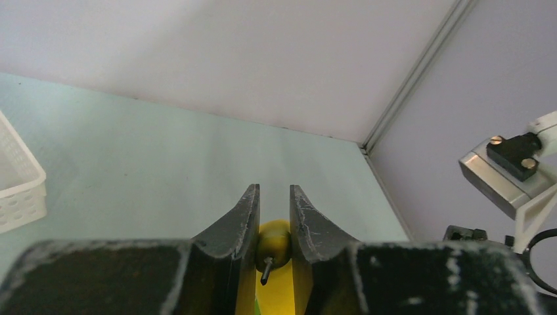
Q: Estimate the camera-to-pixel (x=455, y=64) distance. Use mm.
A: About 654 mm
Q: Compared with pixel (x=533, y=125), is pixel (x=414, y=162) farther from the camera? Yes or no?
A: Yes
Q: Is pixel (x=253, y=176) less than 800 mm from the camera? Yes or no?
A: Yes
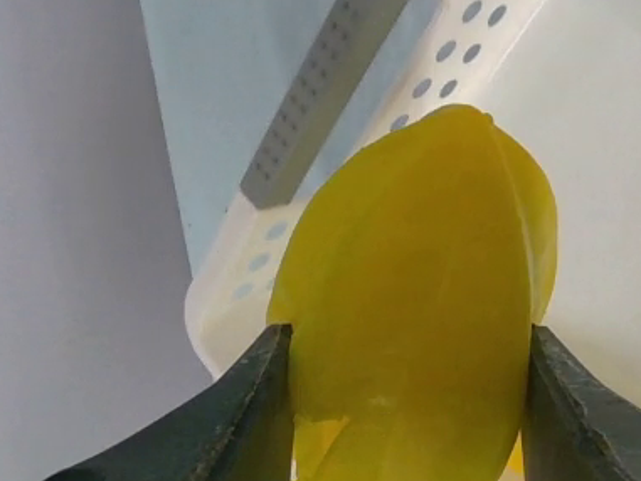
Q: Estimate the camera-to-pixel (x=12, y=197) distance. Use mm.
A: About 368 mm
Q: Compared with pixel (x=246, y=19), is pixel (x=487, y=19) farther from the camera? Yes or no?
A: No
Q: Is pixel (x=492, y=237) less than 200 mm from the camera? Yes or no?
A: Yes
